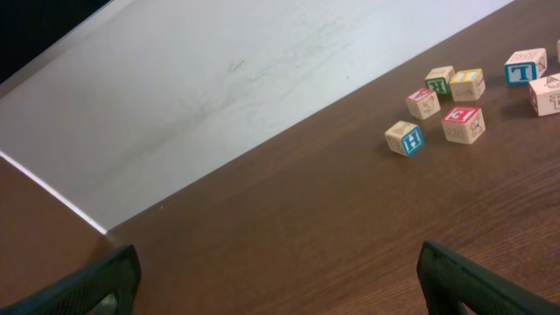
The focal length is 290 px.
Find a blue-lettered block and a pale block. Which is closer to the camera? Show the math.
Blue-lettered block: pixel (403, 135), depth ≈ 34.5 cm
Pale block: pixel (423, 101), depth ≈ 38.5 cm
Depths: 34.5 < 38.5
Closer to the camera: blue-lettered block
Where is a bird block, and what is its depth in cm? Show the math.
Pixel: (464, 125)
Edges: (463, 107), (463, 143)
Apparent size = 143 - 107 = 36 px
Actual size ≈ 4.1 cm
Depth = focal length × actual size / apparent size = 290 × 4.1 / 36 = 33.0 cm
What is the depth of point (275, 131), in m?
0.63
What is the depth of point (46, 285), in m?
0.55
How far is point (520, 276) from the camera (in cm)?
20.1
